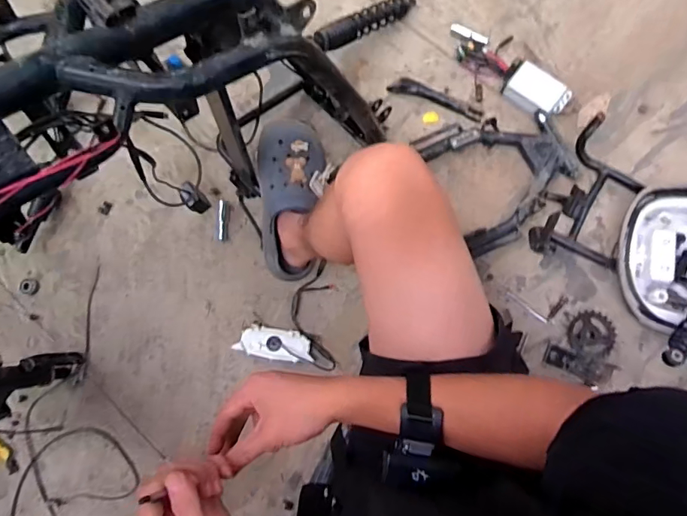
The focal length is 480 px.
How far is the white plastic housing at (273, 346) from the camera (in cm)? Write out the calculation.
Edges: (230, 347), (315, 359)
Actual size ~ 15.9 cm
Apparent size = sqrt((315 - 230)**2 + (359 - 347)**2) = 86 px
Depth = focal length * actual size / apparent size = 480 * 15.9 / 86 = 88.7 cm
